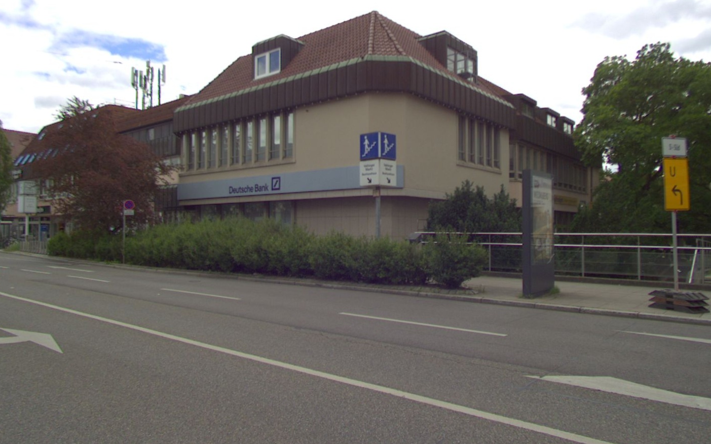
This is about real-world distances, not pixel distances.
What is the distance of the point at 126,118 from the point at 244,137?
27492 millimetres

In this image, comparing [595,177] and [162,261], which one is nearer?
[162,261]

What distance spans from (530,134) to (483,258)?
2325 cm

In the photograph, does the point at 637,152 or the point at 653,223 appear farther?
the point at 637,152

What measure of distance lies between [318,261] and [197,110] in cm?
1722

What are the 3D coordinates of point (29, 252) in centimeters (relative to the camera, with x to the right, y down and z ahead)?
(-2394, 216, 3658)

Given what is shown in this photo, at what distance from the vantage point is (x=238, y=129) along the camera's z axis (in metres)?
26.5

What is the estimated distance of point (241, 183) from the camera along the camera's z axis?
996 inches

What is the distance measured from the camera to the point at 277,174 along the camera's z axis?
936 inches

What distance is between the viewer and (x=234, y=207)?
2818cm

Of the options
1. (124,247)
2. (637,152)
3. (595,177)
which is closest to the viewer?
(124,247)

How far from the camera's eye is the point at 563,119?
39642mm

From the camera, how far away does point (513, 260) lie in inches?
614

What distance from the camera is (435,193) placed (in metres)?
22.1

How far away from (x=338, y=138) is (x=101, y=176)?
1309 centimetres

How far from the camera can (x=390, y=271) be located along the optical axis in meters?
12.7

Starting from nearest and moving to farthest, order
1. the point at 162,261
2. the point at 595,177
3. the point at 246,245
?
the point at 246,245 < the point at 162,261 < the point at 595,177

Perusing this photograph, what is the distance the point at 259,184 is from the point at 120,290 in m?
12.6

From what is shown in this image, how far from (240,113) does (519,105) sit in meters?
18.4

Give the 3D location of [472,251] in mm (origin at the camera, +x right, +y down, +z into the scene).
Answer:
(2543, 631, 11116)

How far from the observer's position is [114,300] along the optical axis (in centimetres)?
1028

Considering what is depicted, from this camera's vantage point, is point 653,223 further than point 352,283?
Yes

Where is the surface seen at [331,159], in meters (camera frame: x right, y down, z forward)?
(-1.01, -2.61, 21.54)
